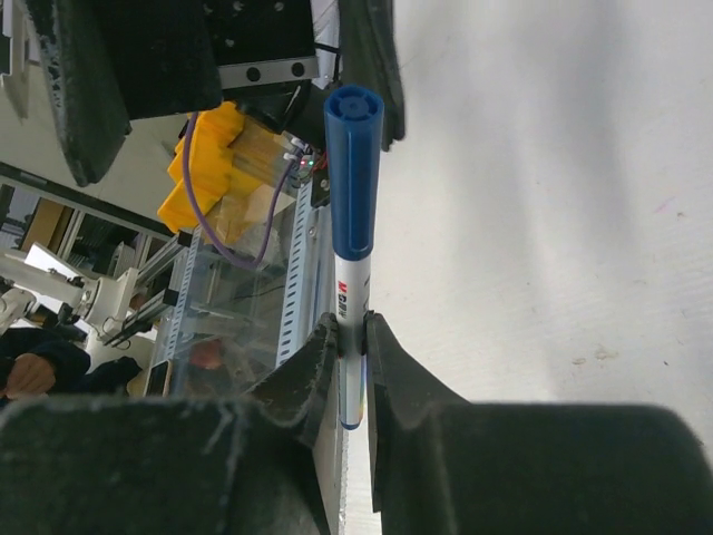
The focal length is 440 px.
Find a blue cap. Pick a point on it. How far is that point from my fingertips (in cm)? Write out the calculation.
Where the fingertips would meet: pixel (354, 322), depth: about 14.9 cm
Blue cap: pixel (352, 108), depth: about 8.7 cm
Forward = object depth - fingertip depth = 8.7 - 14.9 = -6.2 cm
Right of the fingertips: about 0.0 cm
Down from the fingertips: about -5.0 cm
Distance = sqrt(forward^2 + right^2 + down^2) = sqrt((-6.2)^2 + 0.0^2 + (-5.0)^2) = 8.0 cm
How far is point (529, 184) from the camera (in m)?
0.295
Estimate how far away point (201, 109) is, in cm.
18.6
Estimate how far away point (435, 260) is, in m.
0.339
